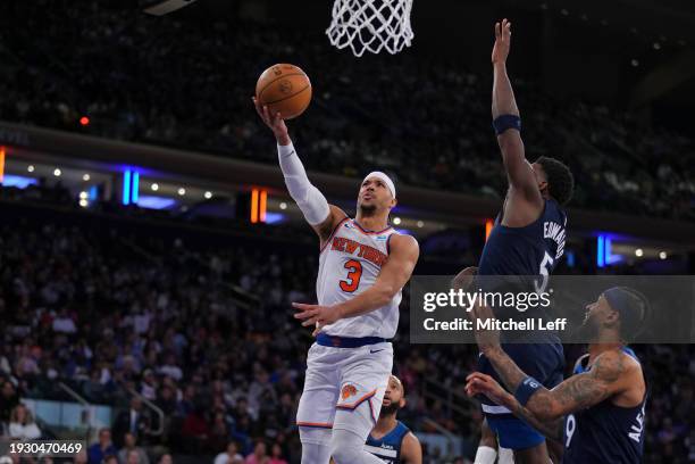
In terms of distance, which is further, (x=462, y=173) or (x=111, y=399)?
(x=462, y=173)

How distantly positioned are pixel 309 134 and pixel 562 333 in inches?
335

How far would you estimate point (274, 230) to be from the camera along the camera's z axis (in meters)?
28.3

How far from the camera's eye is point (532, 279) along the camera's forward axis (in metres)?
6.76

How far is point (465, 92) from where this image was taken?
33.9 m

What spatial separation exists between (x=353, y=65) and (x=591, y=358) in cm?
2775

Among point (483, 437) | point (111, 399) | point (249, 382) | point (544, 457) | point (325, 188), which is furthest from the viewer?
point (325, 188)

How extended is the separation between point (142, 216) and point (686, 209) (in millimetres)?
15152

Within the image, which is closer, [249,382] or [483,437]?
[483,437]

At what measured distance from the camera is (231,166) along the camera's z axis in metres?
26.8

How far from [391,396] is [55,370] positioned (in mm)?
10001

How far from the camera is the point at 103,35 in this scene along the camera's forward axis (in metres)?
28.4

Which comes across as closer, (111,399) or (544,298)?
(544,298)

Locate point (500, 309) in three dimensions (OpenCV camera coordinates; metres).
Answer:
(0.91, 0.46, 6.60)

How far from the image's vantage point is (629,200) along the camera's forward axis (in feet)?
100

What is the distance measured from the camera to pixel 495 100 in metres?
6.56

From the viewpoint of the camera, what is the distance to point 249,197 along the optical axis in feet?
93.8

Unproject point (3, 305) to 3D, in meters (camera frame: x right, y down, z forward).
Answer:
(-6.43, 1.37, 20.73)

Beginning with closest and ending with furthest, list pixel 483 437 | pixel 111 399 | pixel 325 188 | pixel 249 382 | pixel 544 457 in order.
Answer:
1. pixel 544 457
2. pixel 483 437
3. pixel 111 399
4. pixel 249 382
5. pixel 325 188

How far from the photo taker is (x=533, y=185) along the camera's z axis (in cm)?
655

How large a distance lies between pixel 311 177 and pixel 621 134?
517 inches

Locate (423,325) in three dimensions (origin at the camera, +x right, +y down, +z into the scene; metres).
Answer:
(1.70, 2.11, 24.94)

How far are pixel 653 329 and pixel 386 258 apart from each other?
22.8 m
